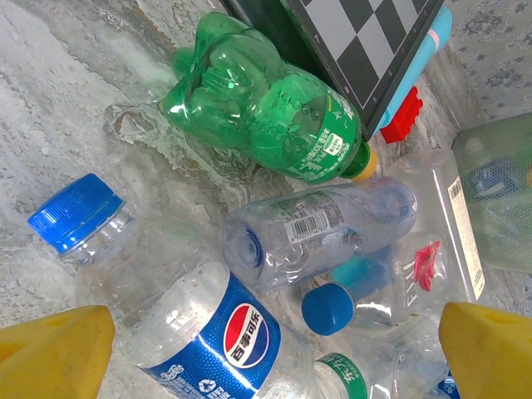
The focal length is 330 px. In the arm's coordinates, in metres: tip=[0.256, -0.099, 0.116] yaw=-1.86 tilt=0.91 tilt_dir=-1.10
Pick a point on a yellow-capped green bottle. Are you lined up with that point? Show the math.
Yellow-capped green bottle: pixel (238, 99)
Where the gripper would land if lowered straight down: (191, 300)
Gap right in the picture ≈ 0.018 m
Gap up in the picture ≈ 0.087 m
Picture right, in the arm's axes = (cos(yaw), sin(yaw)) = (cos(-1.86), sin(-1.86)) = (-0.285, -0.958)
Picture up, in the arm's axes = (-sin(yaw), cos(yaw)) = (0.958, -0.285)
Move = gap right × picture right + gap up × picture up = 0.018 × (-0.285, -0.958) + 0.087 × (0.958, -0.285) = (0.078, -0.042) m
New position = tip + move = (0.256, -0.099) + (0.078, -0.042) = (0.334, -0.141) m
Length of the move = √(0.078² + (-0.042)²) = 0.089 m
Lined up (within 0.02 m)? 0.089 ≥ 0.02, so no
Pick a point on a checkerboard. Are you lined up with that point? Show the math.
Checkerboard: pixel (366, 41)
Where the gripper would land if lowered straight down: (191, 300)
Gap right in the picture ≈ 0.147 m
Gap up in the picture ≈ 0.178 m
Picture right, in the arm's axes = (cos(yaw), sin(yaw)) = (cos(-1.86), sin(-1.86)) = (-0.285, -0.958)
Picture up, in the arm's axes = (-sin(yaw), cos(yaw)) = (0.958, -0.285)
Move = gap right × picture right + gap up × picture up = 0.147 × (-0.285, -0.958) + 0.178 × (0.958, -0.285) = (0.129, -0.192) m
New position = tip + move = (0.256, -0.099) + (0.129, -0.192) = (0.385, -0.291) m
Length of the move = √(0.129² + (-0.192)²) = 0.231 m
Lined up (within 0.02 m)? 0.231 ≥ 0.02, so no
